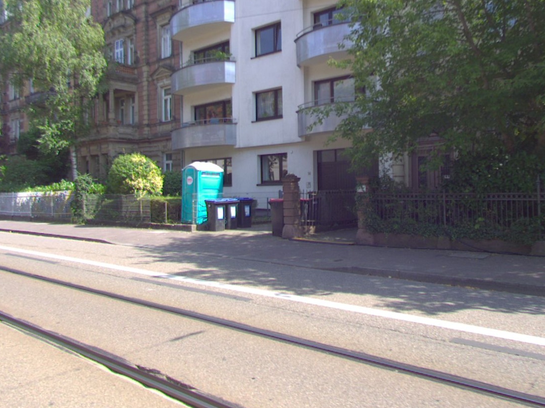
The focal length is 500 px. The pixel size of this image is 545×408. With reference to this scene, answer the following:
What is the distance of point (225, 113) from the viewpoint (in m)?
25.0

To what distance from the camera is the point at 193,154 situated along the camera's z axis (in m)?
26.4

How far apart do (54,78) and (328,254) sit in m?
21.1

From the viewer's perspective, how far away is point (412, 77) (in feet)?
36.3

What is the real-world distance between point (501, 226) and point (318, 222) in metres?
6.10

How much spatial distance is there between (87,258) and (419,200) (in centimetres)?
767

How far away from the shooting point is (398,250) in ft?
35.4

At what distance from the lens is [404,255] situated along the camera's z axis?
9.99 meters

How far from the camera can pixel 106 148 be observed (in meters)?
29.2

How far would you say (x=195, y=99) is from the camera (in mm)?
26090

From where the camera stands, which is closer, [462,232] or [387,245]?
[462,232]

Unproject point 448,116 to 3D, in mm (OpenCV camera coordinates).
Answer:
(4327, -2085, 11849)

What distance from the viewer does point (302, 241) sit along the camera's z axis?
1305cm

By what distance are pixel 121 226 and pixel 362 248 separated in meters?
12.1

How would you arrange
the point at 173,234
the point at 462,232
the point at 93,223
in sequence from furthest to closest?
the point at 93,223 > the point at 173,234 > the point at 462,232

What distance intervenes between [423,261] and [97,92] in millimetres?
22684

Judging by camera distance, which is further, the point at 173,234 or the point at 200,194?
the point at 200,194

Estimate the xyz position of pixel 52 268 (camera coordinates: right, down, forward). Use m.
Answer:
(-4.38, 1.24, 10.36)

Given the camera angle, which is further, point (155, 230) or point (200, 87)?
point (200, 87)

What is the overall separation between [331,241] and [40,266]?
683 centimetres

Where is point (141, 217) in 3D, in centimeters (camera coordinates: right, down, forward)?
(-502, 50, 1965)

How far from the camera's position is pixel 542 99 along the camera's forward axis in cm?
958

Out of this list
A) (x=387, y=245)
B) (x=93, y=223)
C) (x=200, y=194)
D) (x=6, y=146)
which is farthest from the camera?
(x=6, y=146)
